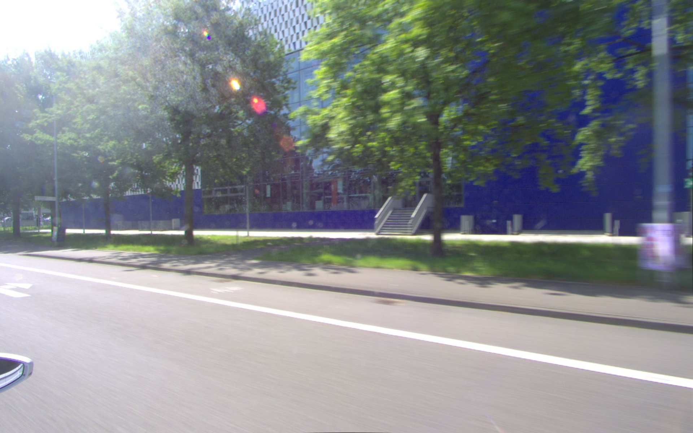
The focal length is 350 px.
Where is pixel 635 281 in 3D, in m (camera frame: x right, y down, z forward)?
(6.01, 1.18, 7.38)

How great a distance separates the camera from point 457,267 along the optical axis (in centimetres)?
944

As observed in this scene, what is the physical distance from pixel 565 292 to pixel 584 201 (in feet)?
62.6

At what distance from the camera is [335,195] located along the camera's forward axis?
4711cm

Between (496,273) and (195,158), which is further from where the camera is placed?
(195,158)

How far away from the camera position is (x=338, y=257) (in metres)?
11.5

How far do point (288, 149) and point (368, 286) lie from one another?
667 inches

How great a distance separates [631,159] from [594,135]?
9.04 meters

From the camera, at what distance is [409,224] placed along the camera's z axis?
2531 centimetres

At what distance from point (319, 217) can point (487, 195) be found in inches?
597

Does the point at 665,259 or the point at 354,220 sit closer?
the point at 665,259

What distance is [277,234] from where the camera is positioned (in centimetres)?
2988

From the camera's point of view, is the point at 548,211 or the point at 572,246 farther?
the point at 548,211

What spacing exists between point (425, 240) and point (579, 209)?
1130cm

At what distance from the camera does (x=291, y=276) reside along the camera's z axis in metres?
9.47

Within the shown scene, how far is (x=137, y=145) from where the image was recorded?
75.8 feet

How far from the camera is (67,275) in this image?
415 inches

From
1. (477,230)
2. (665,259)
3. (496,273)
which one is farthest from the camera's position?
(477,230)

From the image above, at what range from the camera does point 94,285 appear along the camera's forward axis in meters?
8.78

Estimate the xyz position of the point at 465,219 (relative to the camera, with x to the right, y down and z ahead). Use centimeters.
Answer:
(791, -24, 2373)

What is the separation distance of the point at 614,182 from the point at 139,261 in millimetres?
25820

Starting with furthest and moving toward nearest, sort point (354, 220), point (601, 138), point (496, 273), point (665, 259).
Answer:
point (354, 220) > point (601, 138) > point (496, 273) > point (665, 259)

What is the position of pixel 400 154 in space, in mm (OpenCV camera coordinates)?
(2388, -2964, 15893)
